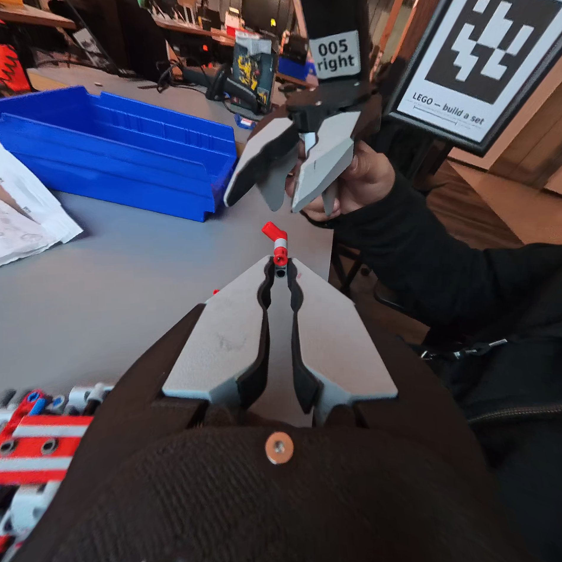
1. How far is point (424,227) from me, looking through this camera?
285 mm
2. How far is point (100,336) from me, looking through this camera?
236 mm
3. How far is point (391,37) from me, looking through this camera?
4663 mm
4. How far is point (33,426) from me, looking through this camera?
111 mm
